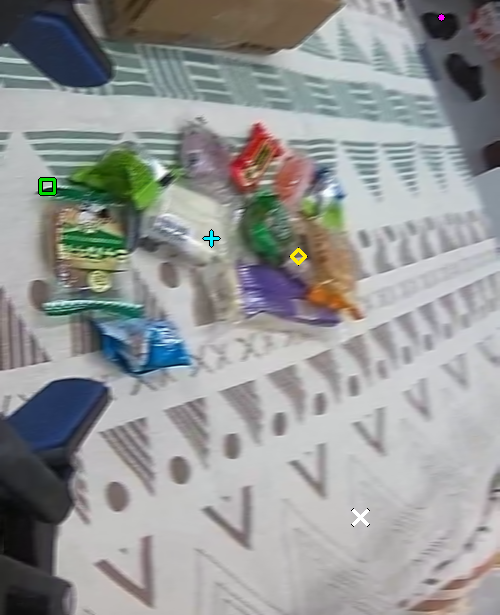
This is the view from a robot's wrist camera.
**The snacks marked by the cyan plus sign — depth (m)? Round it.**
0.36

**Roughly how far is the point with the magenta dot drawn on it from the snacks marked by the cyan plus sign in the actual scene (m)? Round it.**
2.11

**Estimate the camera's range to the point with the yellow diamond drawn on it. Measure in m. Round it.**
0.42

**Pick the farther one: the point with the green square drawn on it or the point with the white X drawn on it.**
point with the white X drawn on it

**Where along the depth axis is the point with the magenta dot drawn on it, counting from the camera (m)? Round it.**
1.93

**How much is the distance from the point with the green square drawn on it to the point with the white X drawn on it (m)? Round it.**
0.34

